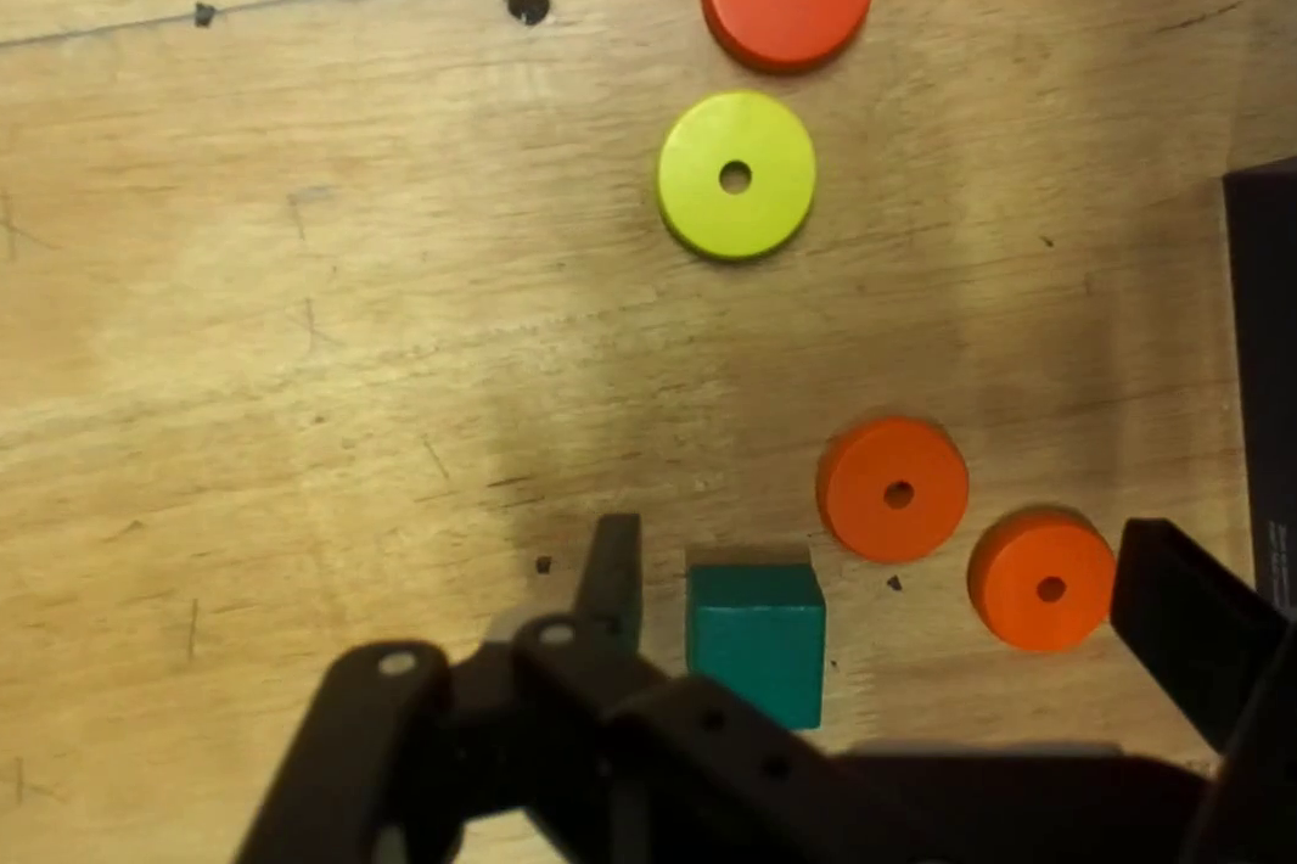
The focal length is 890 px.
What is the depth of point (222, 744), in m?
0.237
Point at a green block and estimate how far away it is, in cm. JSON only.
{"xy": [759, 651], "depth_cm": 21.1}
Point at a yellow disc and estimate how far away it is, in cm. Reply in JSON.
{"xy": [735, 175], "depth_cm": 20.1}
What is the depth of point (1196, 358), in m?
0.225
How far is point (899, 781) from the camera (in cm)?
8.8
